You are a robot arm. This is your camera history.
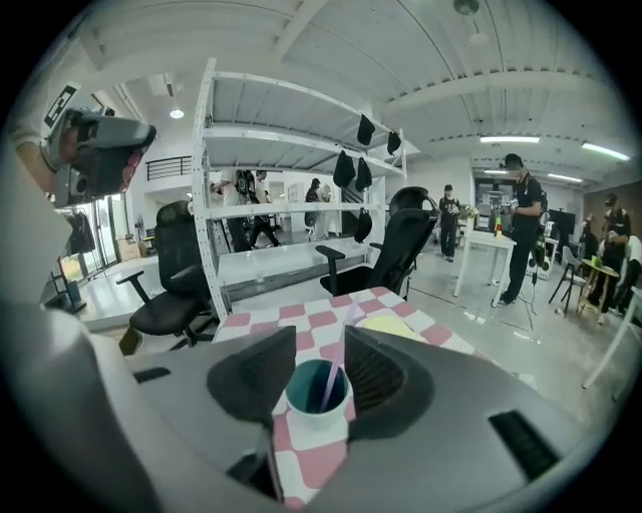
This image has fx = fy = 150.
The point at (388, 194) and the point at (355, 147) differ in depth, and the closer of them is the point at (355, 147).
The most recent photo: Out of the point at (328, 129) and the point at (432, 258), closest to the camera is the point at (328, 129).
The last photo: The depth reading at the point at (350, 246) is 4.5 feet.
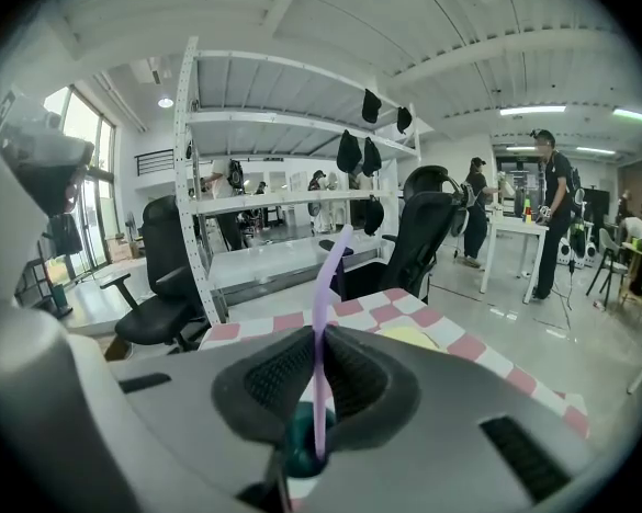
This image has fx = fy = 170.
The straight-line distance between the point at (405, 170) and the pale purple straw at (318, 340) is 17.4 feet.
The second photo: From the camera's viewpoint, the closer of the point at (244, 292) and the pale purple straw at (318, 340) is the pale purple straw at (318, 340).
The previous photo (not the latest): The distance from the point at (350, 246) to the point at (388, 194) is 13.8 feet.
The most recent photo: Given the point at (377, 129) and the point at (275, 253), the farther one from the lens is the point at (377, 129).
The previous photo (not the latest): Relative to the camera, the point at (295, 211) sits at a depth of 2.9 feet.
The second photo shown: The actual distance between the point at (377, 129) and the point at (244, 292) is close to 7.7 feet.
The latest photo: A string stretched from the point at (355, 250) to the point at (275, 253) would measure 1.8 feet.
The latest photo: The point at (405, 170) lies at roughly 13.4 feet from the camera.
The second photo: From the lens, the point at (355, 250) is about 3.7 feet away.
